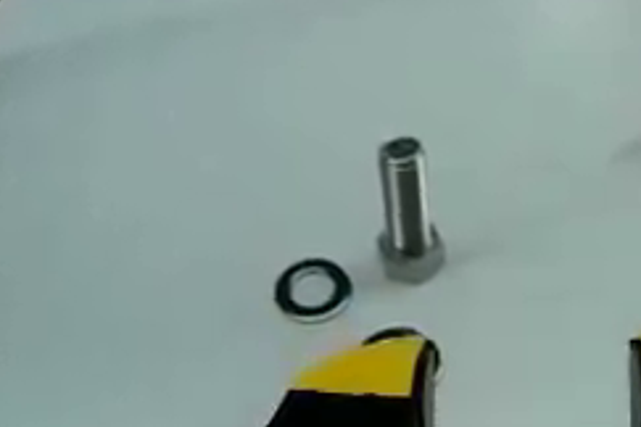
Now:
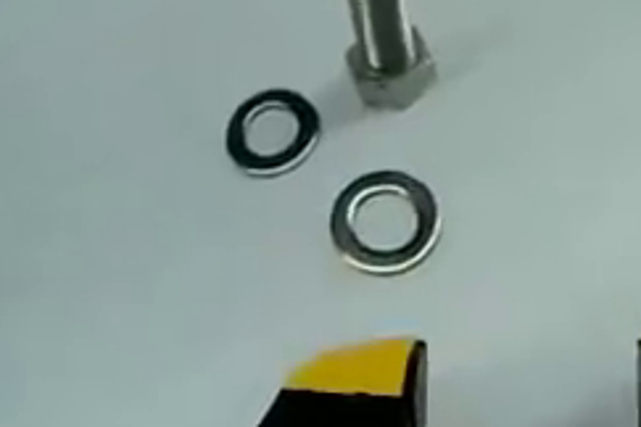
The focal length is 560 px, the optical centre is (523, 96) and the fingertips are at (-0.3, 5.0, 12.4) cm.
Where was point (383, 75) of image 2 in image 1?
[405, 255]
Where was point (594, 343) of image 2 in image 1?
out of view
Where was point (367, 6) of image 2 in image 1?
[397, 201]
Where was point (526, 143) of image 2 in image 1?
[519, 317]
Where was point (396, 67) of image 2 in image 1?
[416, 250]
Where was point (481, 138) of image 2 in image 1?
[489, 313]
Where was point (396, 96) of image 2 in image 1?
[414, 273]
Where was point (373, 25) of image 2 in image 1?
[400, 216]
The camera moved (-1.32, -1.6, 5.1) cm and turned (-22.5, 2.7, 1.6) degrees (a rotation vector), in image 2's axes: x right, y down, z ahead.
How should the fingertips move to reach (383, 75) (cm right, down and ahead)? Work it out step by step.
Same point in image 1: (405, 255)
Lens distortion: too large to triangulate
Depth by eye ≈ 19.2 cm
Right of the camera = (x - centre x) × depth / focal length = (383 - 523) × 19.2 / 560 = -4.8 cm
Down from the camera = (y - centre y) × depth / focal length = (75 - 96) × 19.2 / 560 = -0.7 cm
From the fingertips = (right, down, depth) - fingertips = (-4.8, -0.7, 19.2) - (-0.3, 5.0, 12.4) = (-4.5, -5.7, 6.8) cm
Between the fingers? no
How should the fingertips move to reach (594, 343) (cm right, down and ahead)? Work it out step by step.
Same point in image 1: out of view, so can't triangulate
Depth by eye ≈ 15.9 cm
Right of the camera ≈ 2.2 cm
Down from the camera ≈ 7.6 cm
From the fingertips = (right, down, depth) - fingertips = (2.2, 7.6, 15.9) - (-0.3, 5.0, 12.4) = (2.5, 2.6, 3.5) cm
Between the fingers? no
